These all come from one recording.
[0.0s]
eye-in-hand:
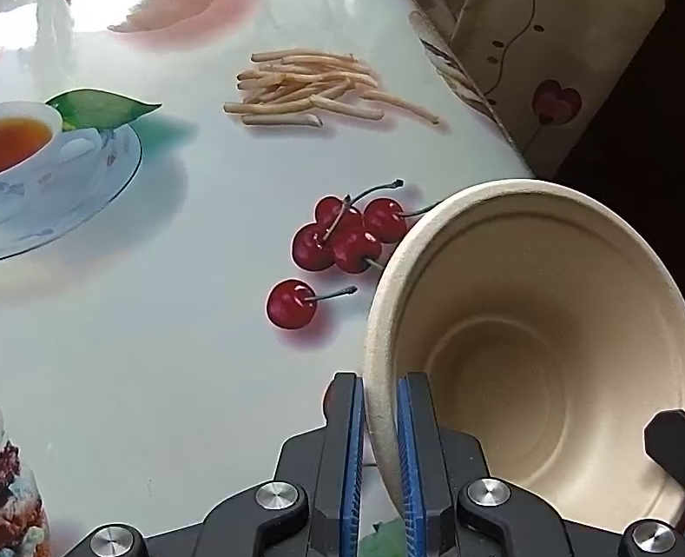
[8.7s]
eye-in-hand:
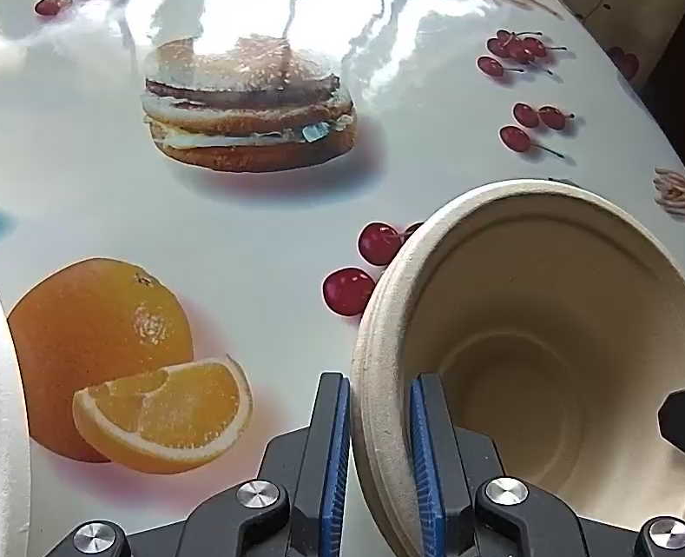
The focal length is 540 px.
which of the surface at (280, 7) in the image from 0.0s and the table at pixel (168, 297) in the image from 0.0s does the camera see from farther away My answer is the surface at (280, 7) in the image from 0.0s.
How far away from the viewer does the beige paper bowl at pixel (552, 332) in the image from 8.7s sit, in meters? About 0.180 m.
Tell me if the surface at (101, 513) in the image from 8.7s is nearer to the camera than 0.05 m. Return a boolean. false
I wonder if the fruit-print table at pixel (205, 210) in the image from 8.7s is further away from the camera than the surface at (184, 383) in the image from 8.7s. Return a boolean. true
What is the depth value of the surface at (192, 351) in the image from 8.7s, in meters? 0.164 m.
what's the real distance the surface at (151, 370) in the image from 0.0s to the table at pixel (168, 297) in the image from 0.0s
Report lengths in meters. Roughly 0.026 m.
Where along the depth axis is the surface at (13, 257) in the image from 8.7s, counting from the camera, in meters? Depth: 0.154 m.
